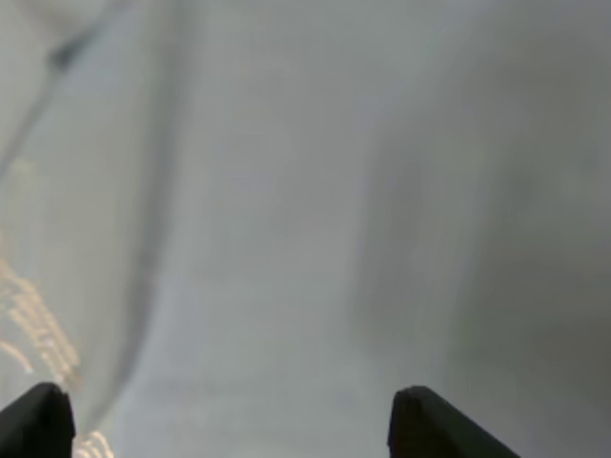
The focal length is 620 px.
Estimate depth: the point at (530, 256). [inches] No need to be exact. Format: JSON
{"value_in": 6}
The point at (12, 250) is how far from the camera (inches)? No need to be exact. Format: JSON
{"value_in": 9}
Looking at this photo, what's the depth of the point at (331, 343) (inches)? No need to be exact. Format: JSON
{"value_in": 7}
